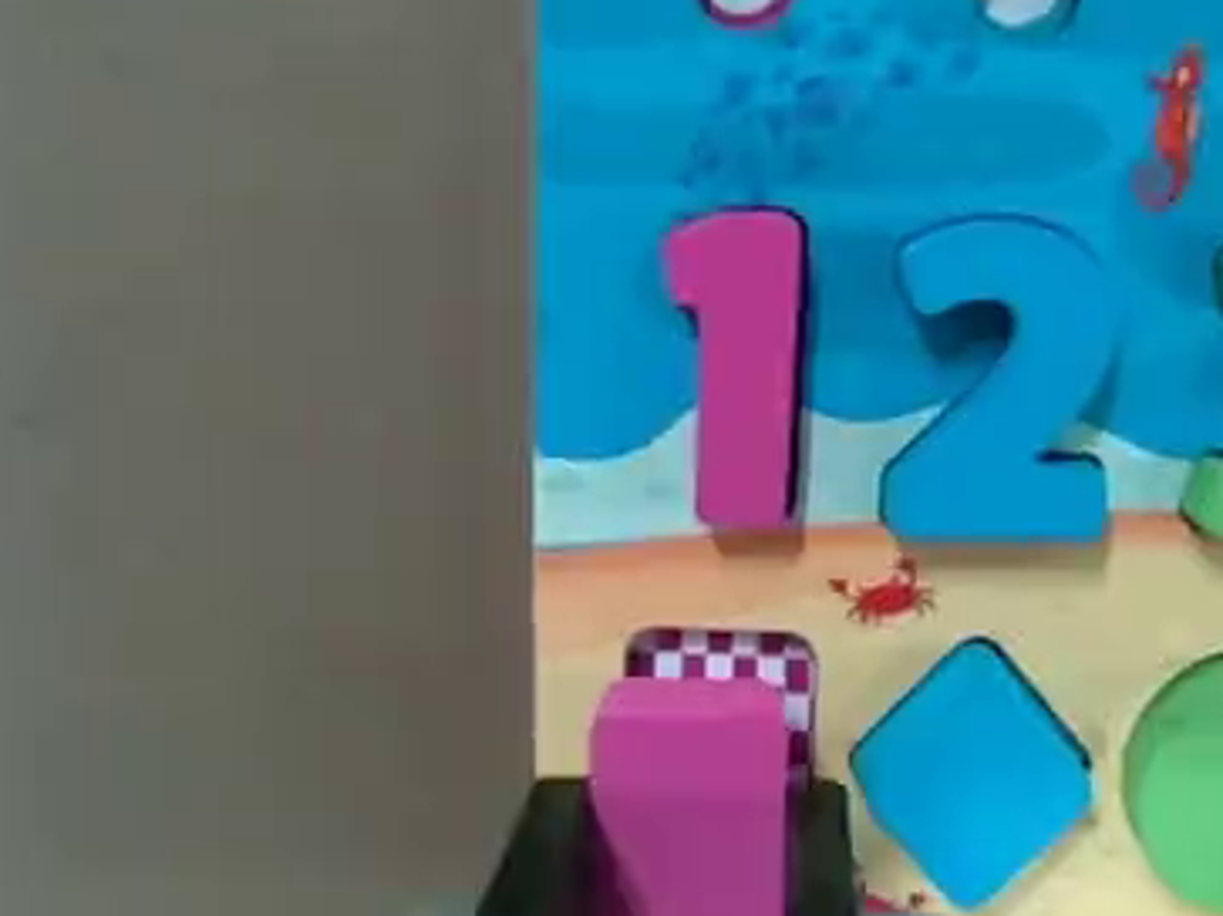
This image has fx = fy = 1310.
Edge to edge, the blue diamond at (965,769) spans 0.026 m.
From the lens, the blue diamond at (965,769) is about 0.161 m away.
